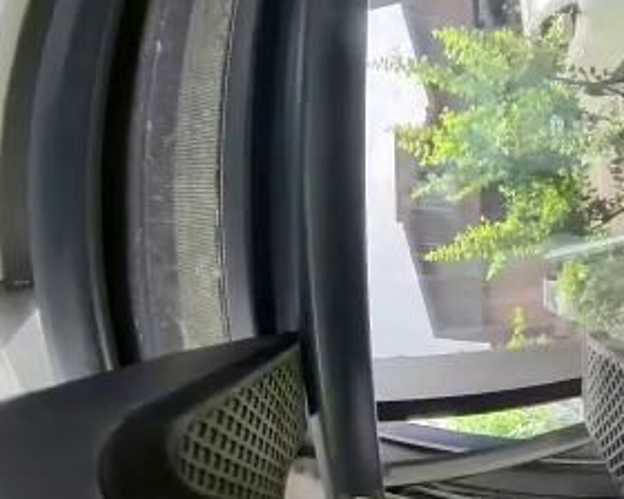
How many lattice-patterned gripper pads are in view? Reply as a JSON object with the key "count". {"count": 2}
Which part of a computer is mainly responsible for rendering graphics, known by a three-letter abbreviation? The GPU
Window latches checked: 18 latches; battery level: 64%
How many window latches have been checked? 18 latches
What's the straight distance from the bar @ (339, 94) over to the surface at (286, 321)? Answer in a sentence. It's about 7.6 centimetres.
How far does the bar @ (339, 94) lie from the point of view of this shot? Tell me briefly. Roughly 9.5 centimetres from the viewpoint.
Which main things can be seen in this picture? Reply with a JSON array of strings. ["window frame", "mesh strip", "green plants", "building", "sky", "gripper fingers"]
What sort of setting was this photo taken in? It was taken right by a dark-framed window, with greenery and a building outside.
